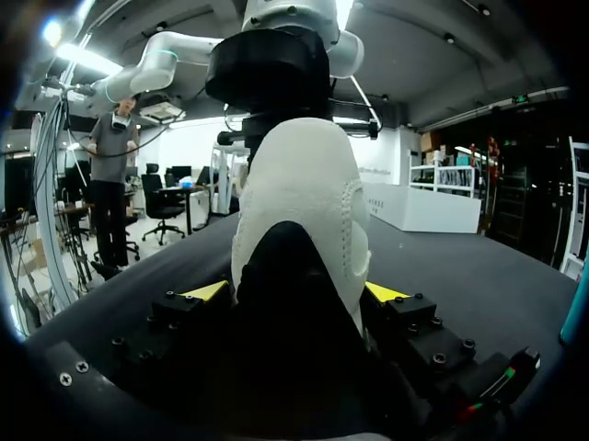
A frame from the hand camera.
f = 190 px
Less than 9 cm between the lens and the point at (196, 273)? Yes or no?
No
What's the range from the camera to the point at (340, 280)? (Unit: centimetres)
8.4 cm
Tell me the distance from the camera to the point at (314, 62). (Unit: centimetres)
9.9 cm
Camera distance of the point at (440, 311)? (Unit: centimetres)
11.4 cm
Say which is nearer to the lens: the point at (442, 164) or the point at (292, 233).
The point at (292, 233)
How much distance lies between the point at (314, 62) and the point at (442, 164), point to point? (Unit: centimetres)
441.3 cm
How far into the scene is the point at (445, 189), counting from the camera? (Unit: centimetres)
302.1 cm
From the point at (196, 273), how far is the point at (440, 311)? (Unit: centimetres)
22.6 cm
